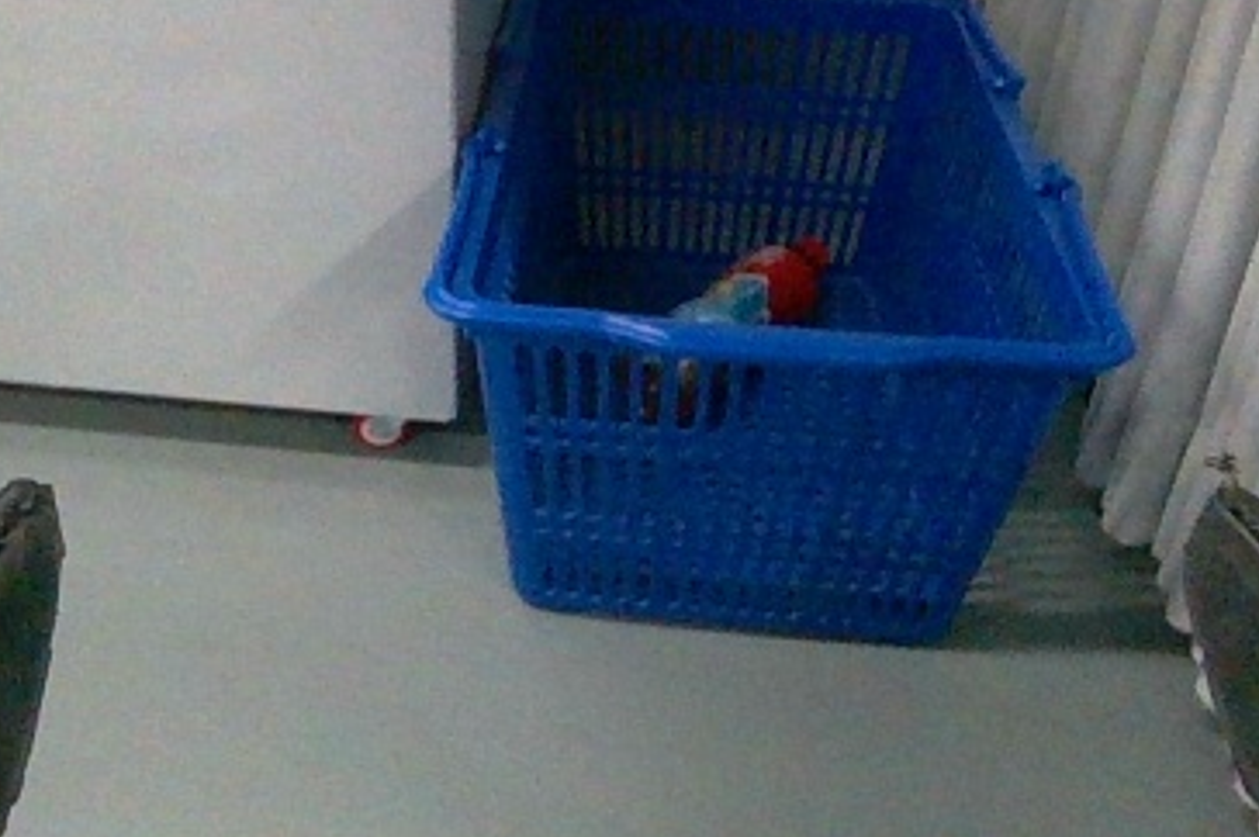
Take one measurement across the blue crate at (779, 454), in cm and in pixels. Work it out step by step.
True size ~ 33.8 cm
Edge pixels: (435, 268), (1127, 334)
Size in the image = sqrt((1127 - 435)**2 + (334 - 268)**2) = 695 px
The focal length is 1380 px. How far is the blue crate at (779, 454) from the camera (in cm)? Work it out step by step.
Distance from the camera = focal length * true size / size in the image = 1380 * 33.8 / 695 = 67.1 cm
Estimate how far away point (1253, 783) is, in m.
0.10
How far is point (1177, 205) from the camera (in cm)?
79.0
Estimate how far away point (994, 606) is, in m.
0.83
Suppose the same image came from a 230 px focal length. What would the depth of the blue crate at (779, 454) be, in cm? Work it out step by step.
Distance from the camera = focal length * true size / size in the image = 230 * 33.8 / 695 = 11.2 cm
